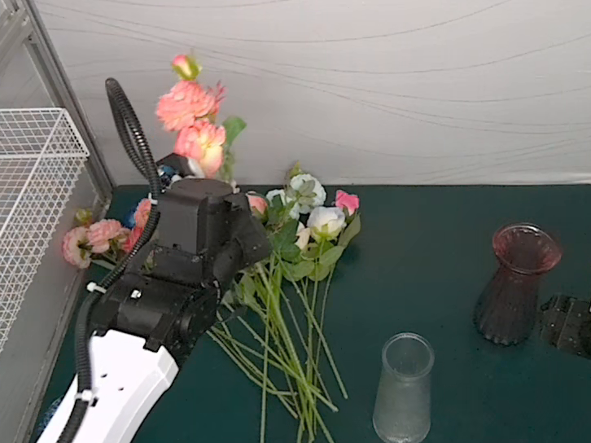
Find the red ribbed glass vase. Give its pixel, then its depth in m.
(509, 318), 0.950 m
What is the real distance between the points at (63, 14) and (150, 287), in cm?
70.1
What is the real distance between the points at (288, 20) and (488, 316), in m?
0.588
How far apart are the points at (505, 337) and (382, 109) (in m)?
0.486
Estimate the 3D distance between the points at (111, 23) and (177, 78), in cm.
35.8
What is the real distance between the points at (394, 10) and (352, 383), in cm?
60.9
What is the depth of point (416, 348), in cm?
78.4
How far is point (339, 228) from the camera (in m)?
1.129
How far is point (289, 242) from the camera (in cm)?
108.4
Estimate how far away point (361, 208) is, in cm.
118.8
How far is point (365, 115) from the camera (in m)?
1.144
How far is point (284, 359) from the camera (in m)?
0.959
